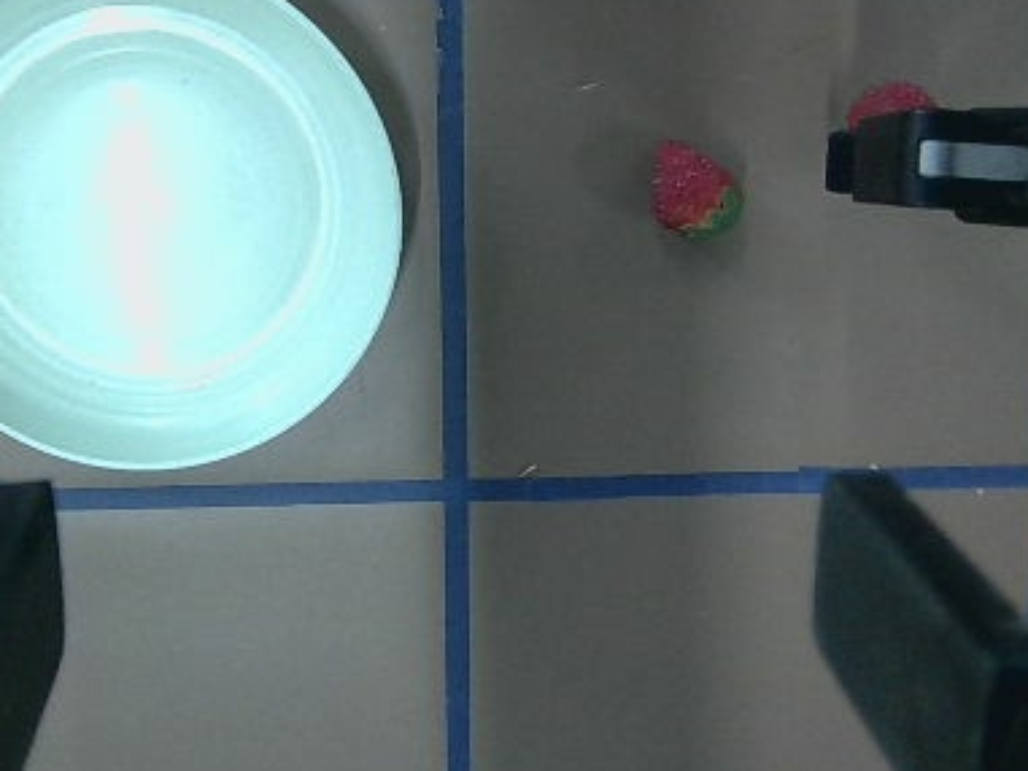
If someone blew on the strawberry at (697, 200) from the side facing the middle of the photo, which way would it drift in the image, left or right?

right

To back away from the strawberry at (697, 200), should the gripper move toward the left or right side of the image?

left

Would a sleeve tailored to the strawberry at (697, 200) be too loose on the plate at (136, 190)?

no

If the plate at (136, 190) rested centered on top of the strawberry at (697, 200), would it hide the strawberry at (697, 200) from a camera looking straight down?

yes

